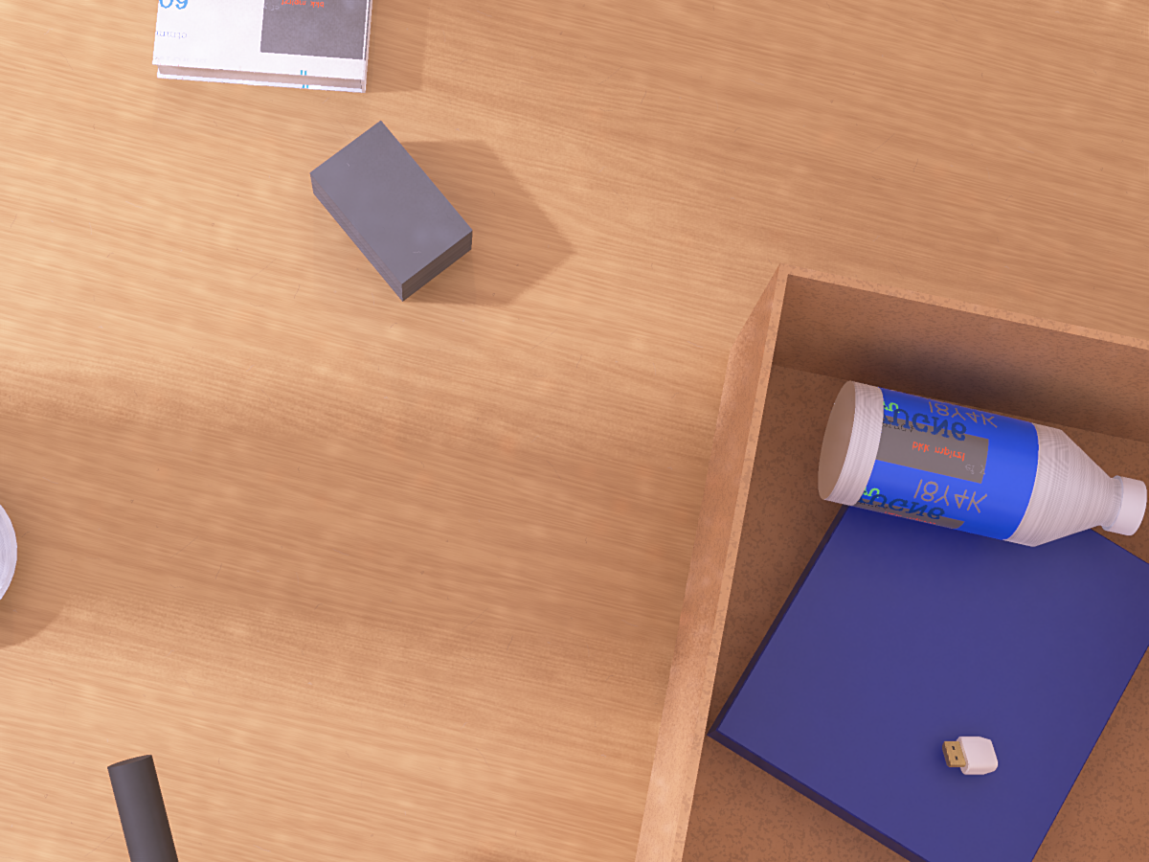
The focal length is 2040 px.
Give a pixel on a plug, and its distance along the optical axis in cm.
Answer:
(971,755), 106.9 cm

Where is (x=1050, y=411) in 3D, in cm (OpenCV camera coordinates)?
(26.7, -1.1, 114.3)

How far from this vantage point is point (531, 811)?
1103mm

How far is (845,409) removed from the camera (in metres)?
1.07

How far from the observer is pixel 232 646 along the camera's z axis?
3.644ft

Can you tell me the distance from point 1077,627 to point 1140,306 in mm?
207

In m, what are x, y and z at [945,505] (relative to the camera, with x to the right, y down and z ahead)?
(0.192, 0.038, 1.055)

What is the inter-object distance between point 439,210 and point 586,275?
9.5 centimetres

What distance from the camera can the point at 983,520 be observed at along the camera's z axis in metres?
1.06

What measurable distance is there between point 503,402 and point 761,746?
24.1 centimetres

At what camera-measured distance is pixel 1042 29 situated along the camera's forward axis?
1.22 m

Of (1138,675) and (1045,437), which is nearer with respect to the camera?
(1045,437)

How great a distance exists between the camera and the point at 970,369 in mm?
1094

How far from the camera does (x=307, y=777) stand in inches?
43.26

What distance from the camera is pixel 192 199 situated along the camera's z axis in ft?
3.81

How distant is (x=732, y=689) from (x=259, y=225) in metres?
0.37

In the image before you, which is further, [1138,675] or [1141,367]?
[1138,675]
